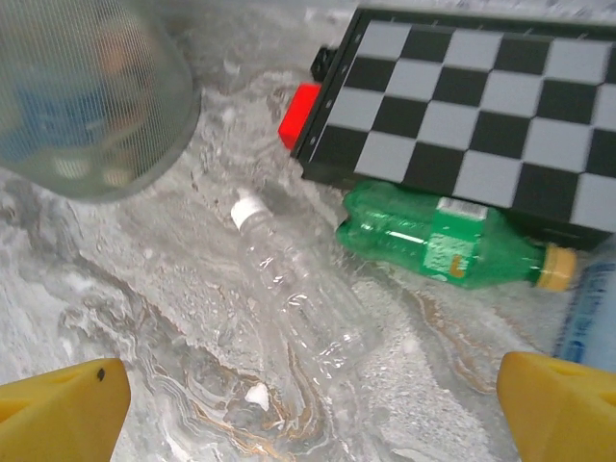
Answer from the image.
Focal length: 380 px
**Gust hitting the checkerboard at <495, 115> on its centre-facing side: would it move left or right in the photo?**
right

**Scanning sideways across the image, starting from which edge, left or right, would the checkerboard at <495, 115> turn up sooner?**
right

